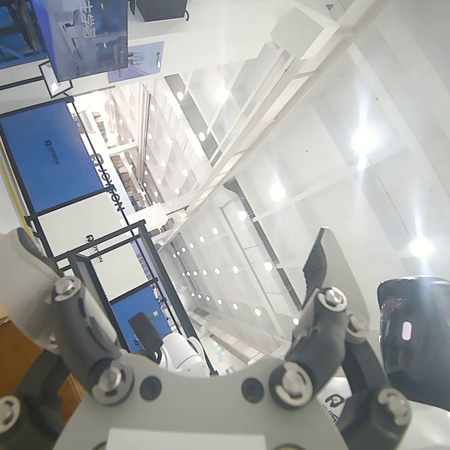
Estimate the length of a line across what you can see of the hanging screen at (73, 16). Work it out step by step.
Physical size ≈ 81.1 cm
Opposite edges: (37, 16), (126, 16)
Size in pixels = 126 − 37 = 89 px
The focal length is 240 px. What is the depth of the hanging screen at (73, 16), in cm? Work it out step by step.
Distance from the camera = focal length × physical size / size in pixels = 240 × 81.1 / 89 = 218.7 cm
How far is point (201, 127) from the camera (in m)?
6.15
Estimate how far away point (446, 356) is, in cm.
41.2
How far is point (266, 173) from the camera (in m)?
5.90
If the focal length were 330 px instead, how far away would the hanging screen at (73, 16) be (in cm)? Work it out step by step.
Distance from the camera = focal length × physical size / size in pixels = 330 × 81.1 / 89 = 300.7 cm
